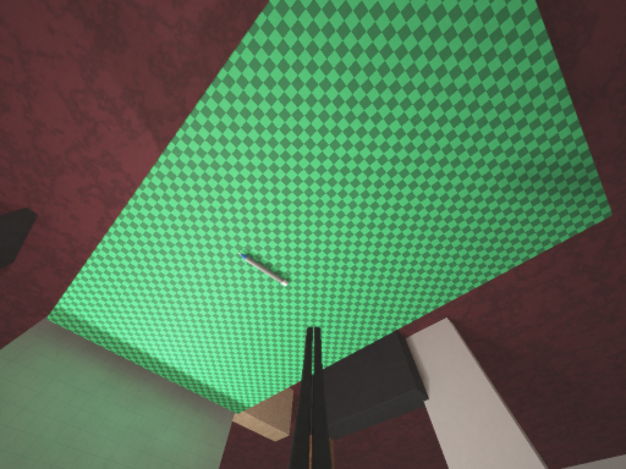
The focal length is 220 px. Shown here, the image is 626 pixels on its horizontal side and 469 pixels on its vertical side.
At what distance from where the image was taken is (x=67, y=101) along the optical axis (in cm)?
96.6

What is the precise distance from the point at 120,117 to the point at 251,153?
3.630 ft

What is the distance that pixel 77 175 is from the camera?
1115 mm

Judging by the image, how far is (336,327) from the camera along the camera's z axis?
47.9 centimetres

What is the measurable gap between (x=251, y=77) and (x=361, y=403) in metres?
1.710

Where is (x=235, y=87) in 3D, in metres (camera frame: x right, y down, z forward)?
(-0.099, -0.188, 0.281)

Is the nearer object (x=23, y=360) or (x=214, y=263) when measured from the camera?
(x=214, y=263)

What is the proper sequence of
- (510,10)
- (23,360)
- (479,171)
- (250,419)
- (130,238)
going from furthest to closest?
(250,419) → (23,360) → (130,238) → (479,171) → (510,10)

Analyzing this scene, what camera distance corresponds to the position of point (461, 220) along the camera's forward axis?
14.04 inches

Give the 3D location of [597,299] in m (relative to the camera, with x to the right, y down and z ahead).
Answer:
(1.811, 0.417, 1.401)

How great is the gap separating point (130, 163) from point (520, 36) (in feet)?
4.631

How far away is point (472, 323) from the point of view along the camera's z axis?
152.2 cm

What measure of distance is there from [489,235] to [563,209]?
107mm

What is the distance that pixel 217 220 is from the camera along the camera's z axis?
0.367 m

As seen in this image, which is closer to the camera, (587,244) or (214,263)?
(214,263)

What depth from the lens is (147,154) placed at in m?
1.060

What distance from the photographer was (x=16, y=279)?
1.443m
